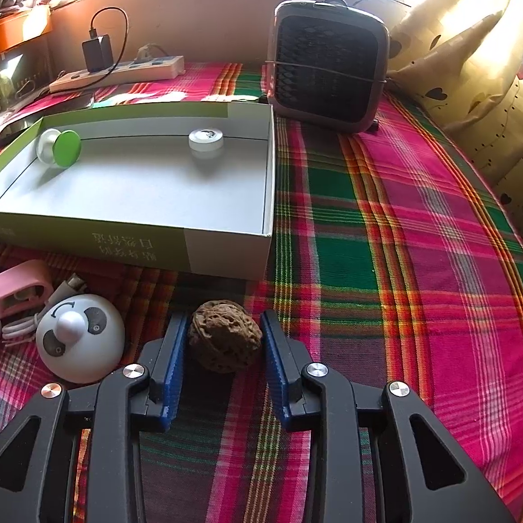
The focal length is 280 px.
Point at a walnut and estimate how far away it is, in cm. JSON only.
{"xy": [224, 337], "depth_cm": 10.0}
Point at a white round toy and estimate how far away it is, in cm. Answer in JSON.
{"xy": [79, 337], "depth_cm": 10.4}
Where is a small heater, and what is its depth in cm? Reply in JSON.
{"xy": [327, 48], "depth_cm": 19.0}
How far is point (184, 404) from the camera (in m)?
0.11
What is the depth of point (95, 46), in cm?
35.0
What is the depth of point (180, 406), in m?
0.10
